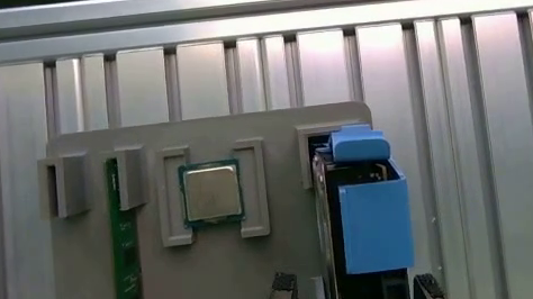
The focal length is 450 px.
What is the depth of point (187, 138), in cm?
27.9
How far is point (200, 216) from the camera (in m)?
0.264
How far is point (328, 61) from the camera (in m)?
0.294
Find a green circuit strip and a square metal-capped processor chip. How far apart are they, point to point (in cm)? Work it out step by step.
Green circuit strip: pixel (125, 235), depth: about 26.0 cm
Square metal-capped processor chip: pixel (209, 184), depth: about 26.6 cm
Offset across the image: about 5.7 cm
Depth offset = 26.6 - 26.0 = 0.6 cm
Straight-line distance = sqrt(offset across the image^2 + depth offset^2) = sqrt(5.7^2 + 0.6^2) = 5.7 cm
